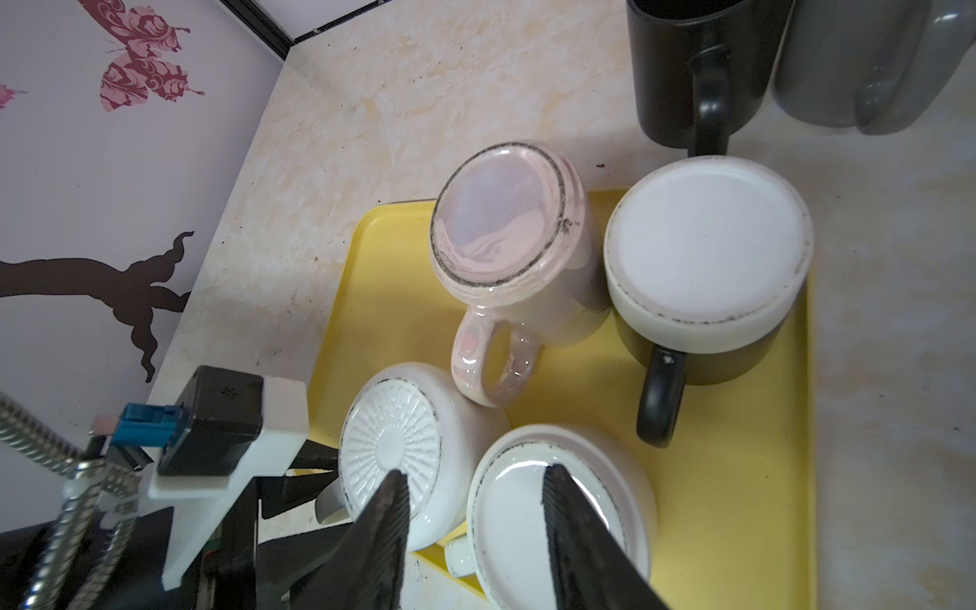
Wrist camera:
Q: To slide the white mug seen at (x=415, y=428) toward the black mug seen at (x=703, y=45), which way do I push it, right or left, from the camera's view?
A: right
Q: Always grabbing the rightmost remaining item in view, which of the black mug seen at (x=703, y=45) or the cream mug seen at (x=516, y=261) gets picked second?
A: the cream mug
